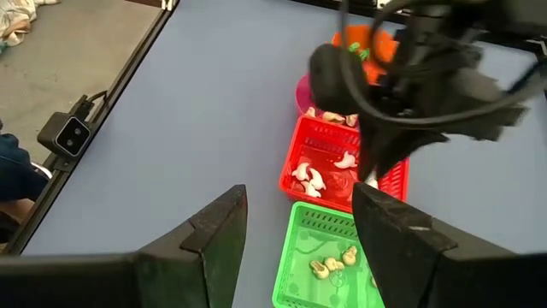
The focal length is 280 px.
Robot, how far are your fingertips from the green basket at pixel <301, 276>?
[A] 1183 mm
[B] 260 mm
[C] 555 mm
[B] 260 mm

